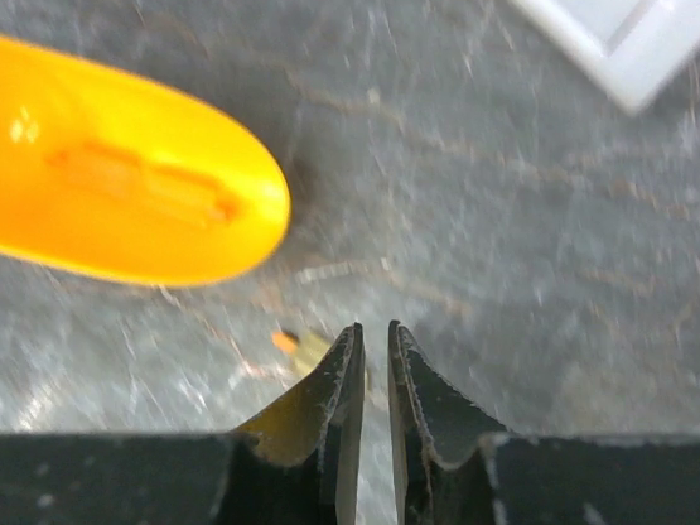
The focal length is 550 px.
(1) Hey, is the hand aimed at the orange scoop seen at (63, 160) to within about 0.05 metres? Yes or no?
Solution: no
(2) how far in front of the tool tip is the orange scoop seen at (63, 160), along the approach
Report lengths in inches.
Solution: Estimated 2 inches.
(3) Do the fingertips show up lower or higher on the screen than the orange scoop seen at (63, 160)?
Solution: In the image, the fingertips appear lower than the orange scoop seen at (63, 160).
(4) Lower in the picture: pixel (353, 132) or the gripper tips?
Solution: The gripper tips are lower in the picture.
